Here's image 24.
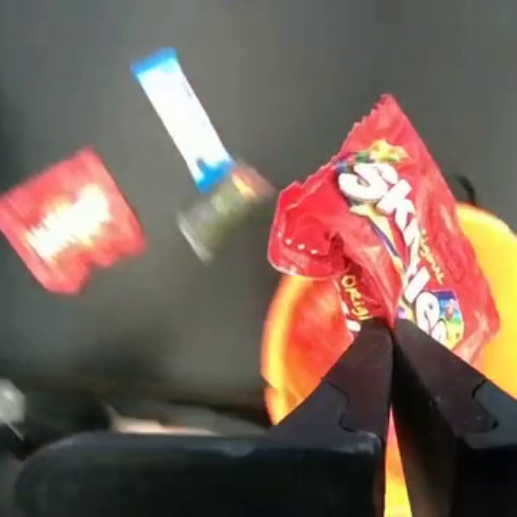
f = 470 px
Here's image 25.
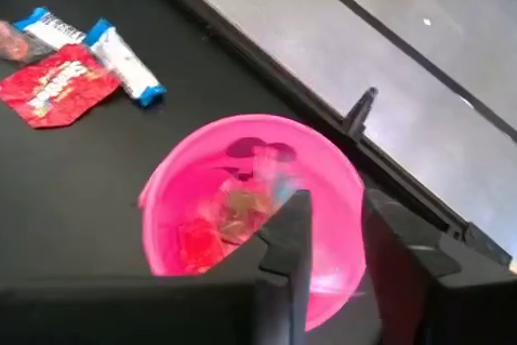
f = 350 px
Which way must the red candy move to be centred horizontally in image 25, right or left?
right

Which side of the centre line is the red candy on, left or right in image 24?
right

